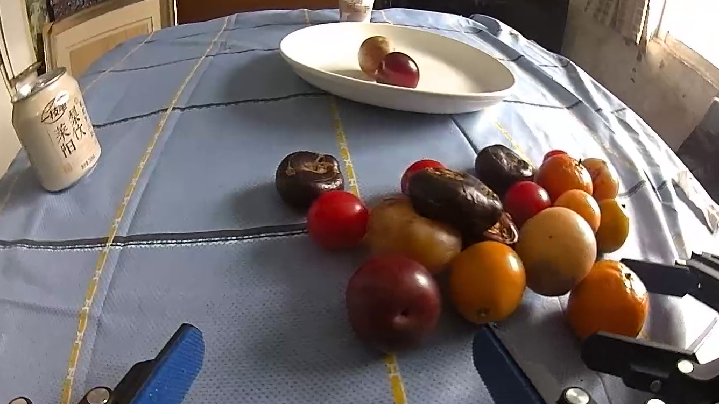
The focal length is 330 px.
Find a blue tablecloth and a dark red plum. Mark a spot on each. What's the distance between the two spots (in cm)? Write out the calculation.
Blue tablecloth: pixel (235, 301), depth ≈ 15.3 cm
Dark red plum: pixel (392, 302), depth ≈ 12.2 cm
Difference across the image ≈ 7.0 cm
Depth difference = 15.3 - 12.2 = 3.1 cm
Total distance = √(difference across the image² + depth difference²) = √(7.0² + 3.1²) = 7.7 cm
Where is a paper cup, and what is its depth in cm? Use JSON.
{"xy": [356, 1], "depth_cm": 46.2}
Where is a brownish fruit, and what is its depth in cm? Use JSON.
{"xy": [375, 54], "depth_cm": 28.4}
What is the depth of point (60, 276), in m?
0.151
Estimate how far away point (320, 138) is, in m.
0.247
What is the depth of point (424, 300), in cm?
12.4
